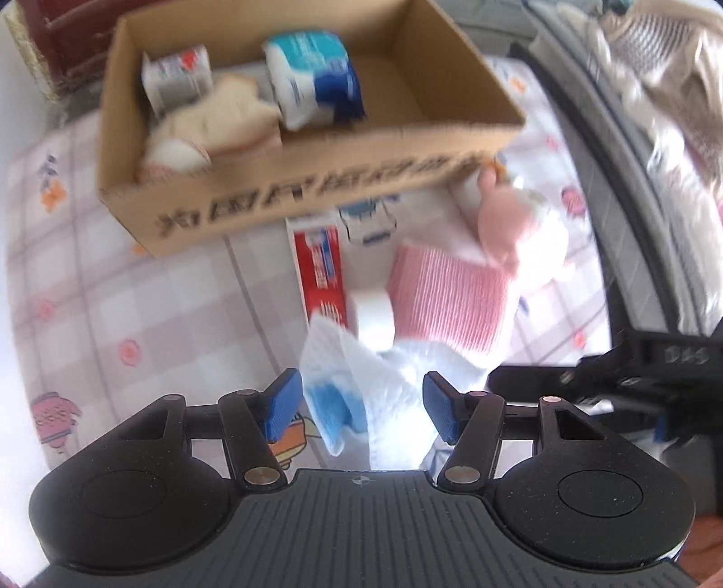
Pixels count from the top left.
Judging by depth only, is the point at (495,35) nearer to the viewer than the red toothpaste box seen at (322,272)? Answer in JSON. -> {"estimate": false}
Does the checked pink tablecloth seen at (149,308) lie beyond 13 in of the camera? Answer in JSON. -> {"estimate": false}
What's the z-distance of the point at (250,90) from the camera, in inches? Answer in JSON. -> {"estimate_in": 10}
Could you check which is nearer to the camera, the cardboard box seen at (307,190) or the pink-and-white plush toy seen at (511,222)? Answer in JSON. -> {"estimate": "cardboard box"}
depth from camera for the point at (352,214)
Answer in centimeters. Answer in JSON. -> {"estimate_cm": 29}
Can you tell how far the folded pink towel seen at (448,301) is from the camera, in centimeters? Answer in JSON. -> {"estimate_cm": 27}
